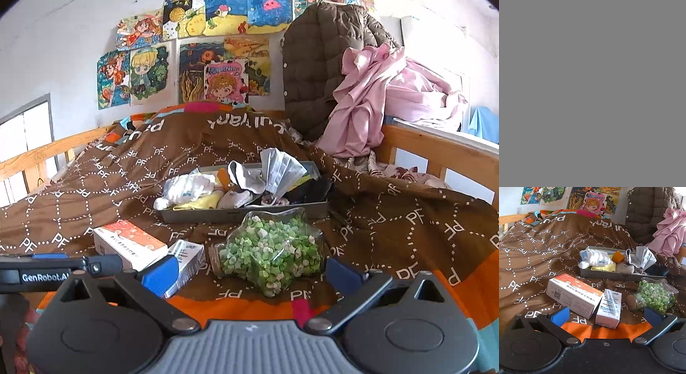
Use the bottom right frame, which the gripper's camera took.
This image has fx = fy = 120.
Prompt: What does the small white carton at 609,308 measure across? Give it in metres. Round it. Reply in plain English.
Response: A grasp on the small white carton at 609,308 requires a jaw opening of about 0.05 metres.

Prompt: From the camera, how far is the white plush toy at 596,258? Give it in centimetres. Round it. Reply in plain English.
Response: Seen from the camera, the white plush toy at 596,258 lies at a depth of 41 centimetres.

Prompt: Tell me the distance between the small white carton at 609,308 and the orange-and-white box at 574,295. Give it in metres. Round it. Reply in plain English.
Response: The small white carton at 609,308 and the orange-and-white box at 574,295 are 0.09 metres apart.

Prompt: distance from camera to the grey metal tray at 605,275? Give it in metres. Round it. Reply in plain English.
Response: The grey metal tray at 605,275 lies at roughly 0.43 metres from the camera.

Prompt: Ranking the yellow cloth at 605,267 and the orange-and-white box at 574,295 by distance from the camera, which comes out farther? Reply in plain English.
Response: Of the yellow cloth at 605,267 and the orange-and-white box at 574,295, the one sitting further away is the yellow cloth.

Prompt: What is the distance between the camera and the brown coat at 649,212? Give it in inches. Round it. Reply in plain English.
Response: The estimated depth of the brown coat at 649,212 from the camera is 32 inches.

